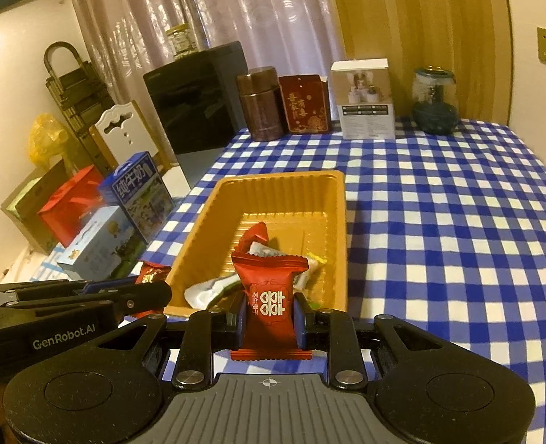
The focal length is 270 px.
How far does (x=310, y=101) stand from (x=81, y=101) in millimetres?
1989

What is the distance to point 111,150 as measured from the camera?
1.205 meters

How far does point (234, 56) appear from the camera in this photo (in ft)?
2.975

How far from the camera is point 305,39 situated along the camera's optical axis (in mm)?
1271

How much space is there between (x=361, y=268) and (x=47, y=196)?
1490 mm

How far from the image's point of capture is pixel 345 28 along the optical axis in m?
0.553

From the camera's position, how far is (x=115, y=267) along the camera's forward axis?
79.0cm

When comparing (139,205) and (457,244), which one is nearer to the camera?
(457,244)

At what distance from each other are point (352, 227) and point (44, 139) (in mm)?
1889

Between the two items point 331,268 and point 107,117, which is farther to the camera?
point 107,117

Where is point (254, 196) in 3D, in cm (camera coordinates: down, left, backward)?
(-4.3, 3.1, -46.8)

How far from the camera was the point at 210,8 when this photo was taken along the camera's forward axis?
1240mm

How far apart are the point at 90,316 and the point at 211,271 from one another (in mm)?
294

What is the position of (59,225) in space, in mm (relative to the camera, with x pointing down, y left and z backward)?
(6, 924, -907)

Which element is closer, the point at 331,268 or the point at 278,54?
the point at 331,268

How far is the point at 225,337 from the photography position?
9.0cm

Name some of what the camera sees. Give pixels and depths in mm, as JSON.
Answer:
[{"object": "red foil candy packet", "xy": [267, 295], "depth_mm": 133}]

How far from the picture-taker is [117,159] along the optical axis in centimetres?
123.4
